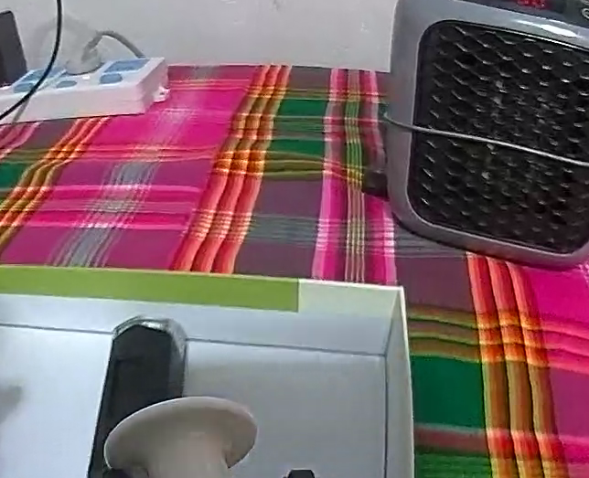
How far off is the point at (388,408) from whoever took this picture? Answer: 19.1 centimetres
How far off is the point at (362,422) from whoever took this picture? Answer: 19.2 centimetres
How far off is the point at (297,300) from whoever took this picture? Answer: 20.7 centimetres
How far off is the point at (395,38) from whoever took this picture? Answer: 24.7 centimetres
